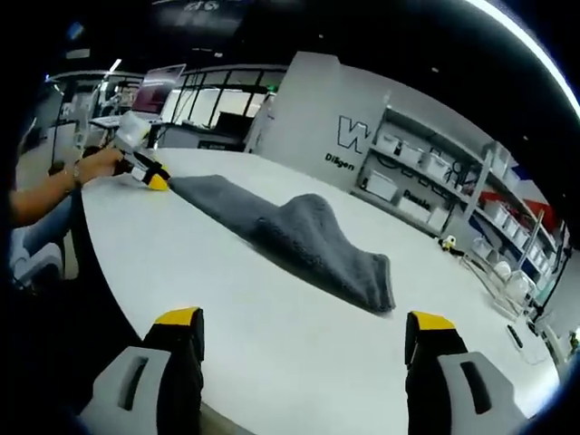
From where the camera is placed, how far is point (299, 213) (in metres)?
0.318

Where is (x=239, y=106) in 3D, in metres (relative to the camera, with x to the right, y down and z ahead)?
(-1.332, -2.644, 3.500)

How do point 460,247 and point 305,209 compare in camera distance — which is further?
point 460,247

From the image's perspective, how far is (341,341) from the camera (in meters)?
0.175

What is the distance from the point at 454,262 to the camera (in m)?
0.701

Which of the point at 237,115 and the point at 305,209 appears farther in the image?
the point at 237,115

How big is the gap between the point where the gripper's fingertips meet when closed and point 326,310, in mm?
100

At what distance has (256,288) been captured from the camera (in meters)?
0.208

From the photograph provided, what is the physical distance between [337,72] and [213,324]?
3.360 metres

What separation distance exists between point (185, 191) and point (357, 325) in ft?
1.271

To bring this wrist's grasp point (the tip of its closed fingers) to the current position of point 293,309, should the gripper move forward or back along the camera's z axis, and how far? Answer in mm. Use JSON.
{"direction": "forward", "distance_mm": 71}

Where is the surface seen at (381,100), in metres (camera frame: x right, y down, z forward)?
(1.215, -1.882, 2.230)

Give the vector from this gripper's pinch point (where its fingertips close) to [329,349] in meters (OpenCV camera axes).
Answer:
(0.018, 0.068, 0.034)

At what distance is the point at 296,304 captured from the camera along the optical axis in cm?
20.7

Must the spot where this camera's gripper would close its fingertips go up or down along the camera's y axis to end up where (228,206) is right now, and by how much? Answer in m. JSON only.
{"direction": "up", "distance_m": 0.094}

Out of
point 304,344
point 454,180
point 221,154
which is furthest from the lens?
point 454,180

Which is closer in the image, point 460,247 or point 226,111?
point 460,247

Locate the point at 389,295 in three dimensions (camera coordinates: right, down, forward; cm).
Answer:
(13.6, 10.7, 25.6)

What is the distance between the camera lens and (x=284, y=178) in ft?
2.847

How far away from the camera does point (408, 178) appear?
2.397 metres

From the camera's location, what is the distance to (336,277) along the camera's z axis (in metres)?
0.257

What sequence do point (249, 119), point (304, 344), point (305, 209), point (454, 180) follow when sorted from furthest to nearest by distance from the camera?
point (249, 119) > point (454, 180) > point (305, 209) > point (304, 344)

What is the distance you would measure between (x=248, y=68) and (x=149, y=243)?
4761mm

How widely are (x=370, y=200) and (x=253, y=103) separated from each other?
312.1cm

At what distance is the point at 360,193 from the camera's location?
7.375ft

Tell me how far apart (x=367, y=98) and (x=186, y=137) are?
265.2cm

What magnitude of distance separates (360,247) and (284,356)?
1.086 ft
